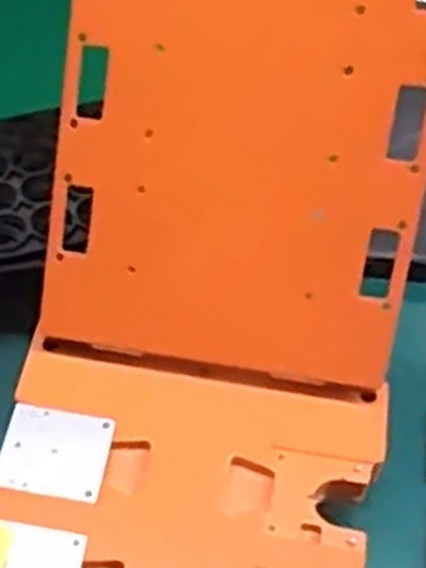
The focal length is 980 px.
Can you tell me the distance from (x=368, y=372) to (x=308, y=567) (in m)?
0.09

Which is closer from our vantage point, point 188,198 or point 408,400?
point 188,198

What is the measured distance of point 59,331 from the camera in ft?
1.50

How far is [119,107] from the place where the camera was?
439 millimetres

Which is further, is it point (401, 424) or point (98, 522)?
point (401, 424)

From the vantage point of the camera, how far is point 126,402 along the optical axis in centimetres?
45.0

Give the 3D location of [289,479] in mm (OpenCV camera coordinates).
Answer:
(34, 86, 430)

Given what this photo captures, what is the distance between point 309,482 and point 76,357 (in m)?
0.12

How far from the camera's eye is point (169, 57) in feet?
1.42

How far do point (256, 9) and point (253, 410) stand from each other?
174 millimetres

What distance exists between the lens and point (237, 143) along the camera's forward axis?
0.44 m

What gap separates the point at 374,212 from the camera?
43.7 centimetres

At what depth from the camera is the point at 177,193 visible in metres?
0.44

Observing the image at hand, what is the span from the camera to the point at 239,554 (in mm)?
405

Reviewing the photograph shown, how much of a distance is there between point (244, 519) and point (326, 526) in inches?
1.37

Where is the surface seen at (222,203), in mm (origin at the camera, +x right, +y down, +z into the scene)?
(4, -35, 444)

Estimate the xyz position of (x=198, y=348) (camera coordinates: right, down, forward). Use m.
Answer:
(-0.007, 0.030, 0.456)

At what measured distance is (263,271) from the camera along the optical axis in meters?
0.45

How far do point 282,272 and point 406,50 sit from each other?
10.4 centimetres

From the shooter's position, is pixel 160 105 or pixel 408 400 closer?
pixel 160 105

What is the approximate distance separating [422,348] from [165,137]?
0.591 feet
